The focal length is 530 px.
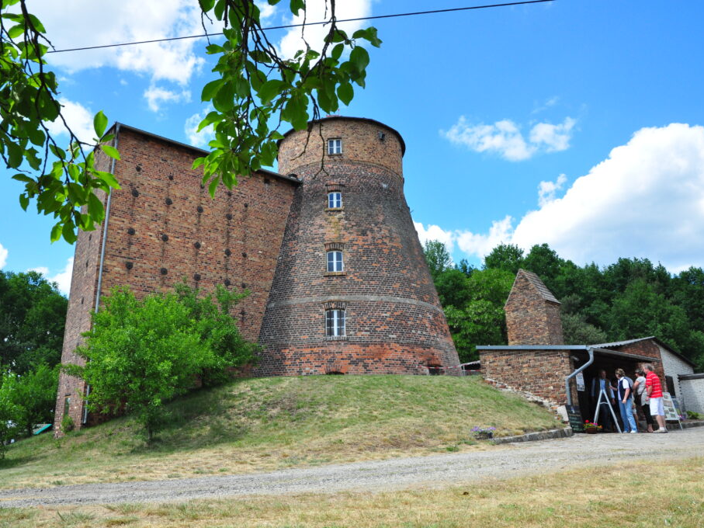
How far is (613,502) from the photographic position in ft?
14.6

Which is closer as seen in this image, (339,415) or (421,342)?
(339,415)

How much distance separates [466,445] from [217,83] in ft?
32.5

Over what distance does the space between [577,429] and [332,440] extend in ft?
22.4

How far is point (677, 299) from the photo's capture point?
145 ft

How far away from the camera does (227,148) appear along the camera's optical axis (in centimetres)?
347

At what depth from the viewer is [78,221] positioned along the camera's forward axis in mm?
3356

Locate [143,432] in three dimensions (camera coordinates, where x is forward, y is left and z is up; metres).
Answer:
(12.74, 5.03, -4.07)

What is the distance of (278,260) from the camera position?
21.8 metres

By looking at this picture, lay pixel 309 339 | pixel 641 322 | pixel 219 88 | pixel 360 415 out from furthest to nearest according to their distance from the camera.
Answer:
pixel 641 322, pixel 309 339, pixel 360 415, pixel 219 88

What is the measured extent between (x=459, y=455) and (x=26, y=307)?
37874 mm

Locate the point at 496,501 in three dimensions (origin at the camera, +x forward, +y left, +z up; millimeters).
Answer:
(4729, -1263, -2085)

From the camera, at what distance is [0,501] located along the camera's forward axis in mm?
5960

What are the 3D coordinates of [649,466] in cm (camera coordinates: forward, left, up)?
(644, -351, -239)

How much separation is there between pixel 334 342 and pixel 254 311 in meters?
3.77

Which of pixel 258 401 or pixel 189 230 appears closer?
pixel 258 401

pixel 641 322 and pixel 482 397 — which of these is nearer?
pixel 482 397

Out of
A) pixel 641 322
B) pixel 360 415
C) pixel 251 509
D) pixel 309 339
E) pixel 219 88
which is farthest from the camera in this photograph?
pixel 641 322

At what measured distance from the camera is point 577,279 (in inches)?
1865

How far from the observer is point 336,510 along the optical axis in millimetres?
4612

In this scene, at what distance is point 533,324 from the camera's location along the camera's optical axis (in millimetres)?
23415

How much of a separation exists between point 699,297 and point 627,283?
17.6ft

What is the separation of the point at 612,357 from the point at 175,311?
525 inches
